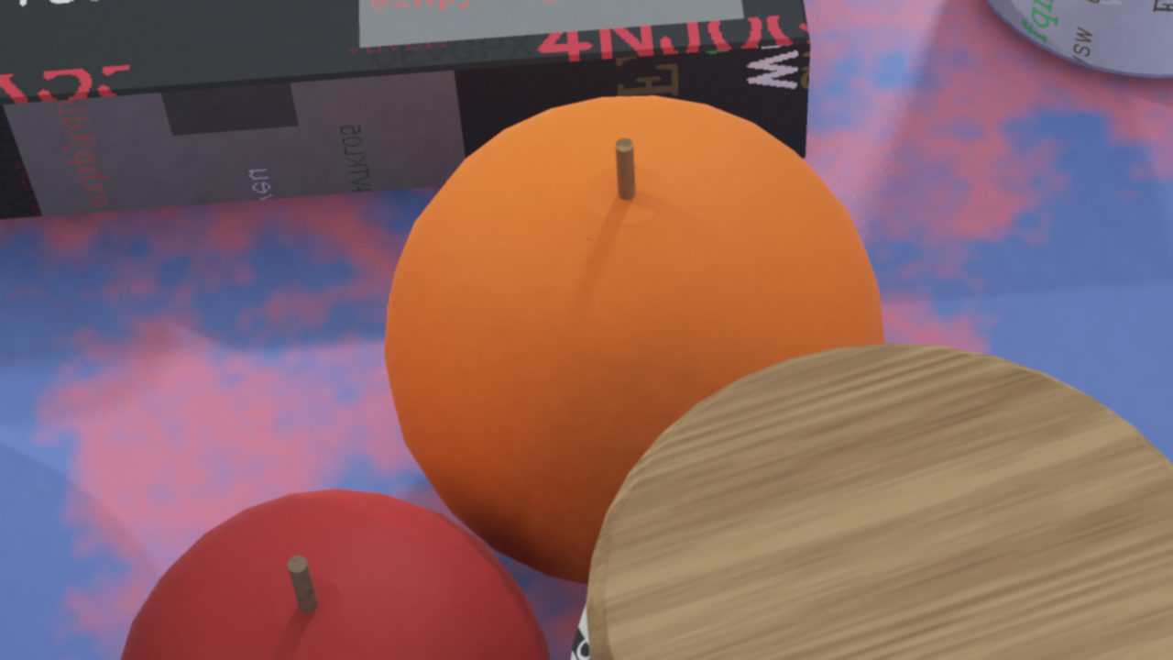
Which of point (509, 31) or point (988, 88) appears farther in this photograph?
point (988, 88)

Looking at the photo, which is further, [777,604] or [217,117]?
[217,117]

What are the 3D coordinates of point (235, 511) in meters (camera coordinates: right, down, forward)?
(-0.057, 0.029, 0.379)

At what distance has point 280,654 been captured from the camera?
0.981 feet

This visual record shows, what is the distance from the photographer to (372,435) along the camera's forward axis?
387mm

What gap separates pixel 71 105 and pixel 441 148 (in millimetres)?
64

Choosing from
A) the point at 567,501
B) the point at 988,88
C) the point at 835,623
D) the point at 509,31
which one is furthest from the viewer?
the point at 988,88

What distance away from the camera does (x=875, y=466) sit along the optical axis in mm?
240

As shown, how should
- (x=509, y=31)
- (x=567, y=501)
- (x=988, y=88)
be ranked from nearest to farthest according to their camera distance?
1. (x=567, y=501)
2. (x=509, y=31)
3. (x=988, y=88)

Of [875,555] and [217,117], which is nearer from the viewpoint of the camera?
[875,555]

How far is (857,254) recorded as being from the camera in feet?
1.114

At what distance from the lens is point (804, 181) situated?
338 mm

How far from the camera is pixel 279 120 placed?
402mm

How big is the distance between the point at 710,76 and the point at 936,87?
0.051m

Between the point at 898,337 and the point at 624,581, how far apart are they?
0.559 ft

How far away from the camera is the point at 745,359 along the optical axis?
319 mm

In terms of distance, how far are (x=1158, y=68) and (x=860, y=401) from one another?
0.198 m

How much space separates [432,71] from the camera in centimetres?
39.5

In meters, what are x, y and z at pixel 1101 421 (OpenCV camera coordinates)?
(0.053, 0.009, 0.242)

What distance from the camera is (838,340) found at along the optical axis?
32.9 centimetres

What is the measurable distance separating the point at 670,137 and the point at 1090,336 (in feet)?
0.322

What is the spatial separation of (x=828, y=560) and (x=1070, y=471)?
0.089 feet

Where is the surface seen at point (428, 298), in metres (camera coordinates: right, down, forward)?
(-0.022, -0.004, 0.332)
